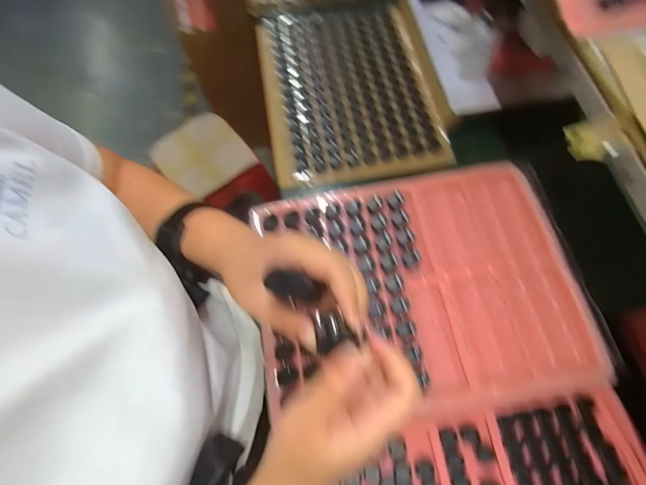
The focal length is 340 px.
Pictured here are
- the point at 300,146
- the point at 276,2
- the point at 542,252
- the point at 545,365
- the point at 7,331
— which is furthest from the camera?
the point at 276,2

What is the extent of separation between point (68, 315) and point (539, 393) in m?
0.57

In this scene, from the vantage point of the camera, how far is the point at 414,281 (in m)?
0.55

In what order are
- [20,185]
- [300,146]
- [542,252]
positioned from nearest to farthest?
[20,185] < [542,252] < [300,146]

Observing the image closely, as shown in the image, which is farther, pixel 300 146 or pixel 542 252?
pixel 300 146

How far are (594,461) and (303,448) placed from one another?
557mm

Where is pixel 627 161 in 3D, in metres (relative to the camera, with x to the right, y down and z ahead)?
(0.314, -0.084, 0.349)

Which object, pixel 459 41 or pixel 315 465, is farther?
pixel 459 41

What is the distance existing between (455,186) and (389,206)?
5.04 inches

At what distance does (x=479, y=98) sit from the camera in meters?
0.72

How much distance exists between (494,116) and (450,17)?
0.27 metres

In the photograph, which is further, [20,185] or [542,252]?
[542,252]

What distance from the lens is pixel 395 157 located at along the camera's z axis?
746 millimetres

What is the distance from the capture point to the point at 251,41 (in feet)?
3.58

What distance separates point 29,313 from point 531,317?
1.937 ft

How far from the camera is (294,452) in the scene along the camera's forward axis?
21.3 centimetres

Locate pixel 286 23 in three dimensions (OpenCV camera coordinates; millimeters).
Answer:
(-97, -586, 910)

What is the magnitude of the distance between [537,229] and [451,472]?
1.354 ft

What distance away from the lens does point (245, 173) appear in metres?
1.10

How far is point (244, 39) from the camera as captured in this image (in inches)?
43.28

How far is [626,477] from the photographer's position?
50.0cm

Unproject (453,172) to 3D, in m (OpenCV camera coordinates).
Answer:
(0.241, -0.130, 0.626)

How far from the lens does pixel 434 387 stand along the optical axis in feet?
1.63
